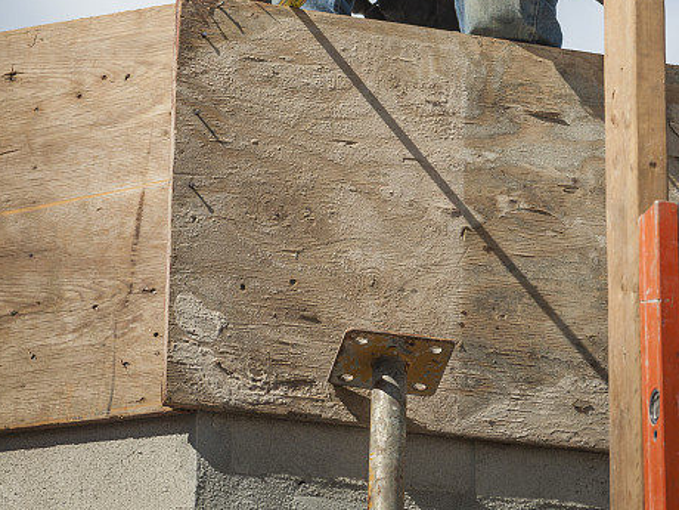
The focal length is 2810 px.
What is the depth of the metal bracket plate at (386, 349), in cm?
584.8
